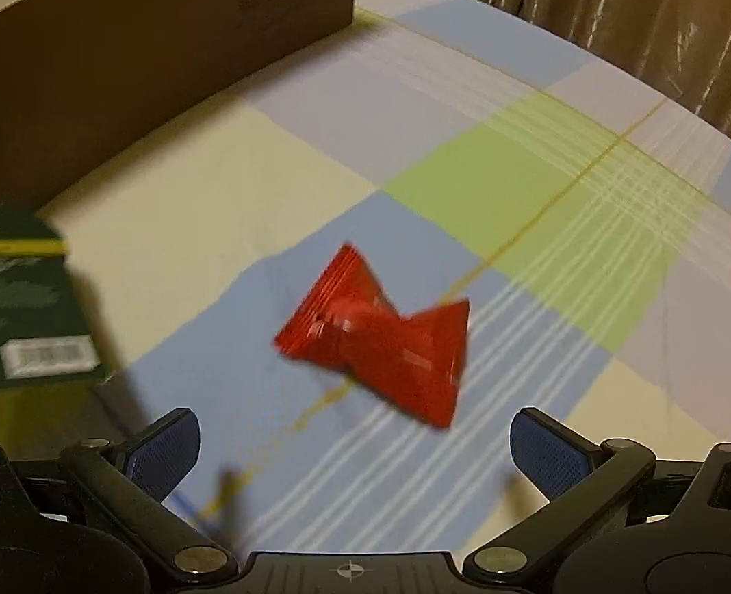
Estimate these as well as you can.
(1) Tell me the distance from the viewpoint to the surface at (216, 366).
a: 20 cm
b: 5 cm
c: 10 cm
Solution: a: 20 cm
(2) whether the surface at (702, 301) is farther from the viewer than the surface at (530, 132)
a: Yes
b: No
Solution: b: No
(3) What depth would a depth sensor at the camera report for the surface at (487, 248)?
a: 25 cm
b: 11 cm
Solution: a: 25 cm
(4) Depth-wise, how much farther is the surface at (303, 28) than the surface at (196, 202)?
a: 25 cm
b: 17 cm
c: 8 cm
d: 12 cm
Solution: c: 8 cm
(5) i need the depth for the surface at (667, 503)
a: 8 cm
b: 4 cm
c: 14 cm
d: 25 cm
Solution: a: 8 cm
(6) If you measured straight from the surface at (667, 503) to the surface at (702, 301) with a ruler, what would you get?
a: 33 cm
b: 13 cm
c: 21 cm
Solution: c: 21 cm
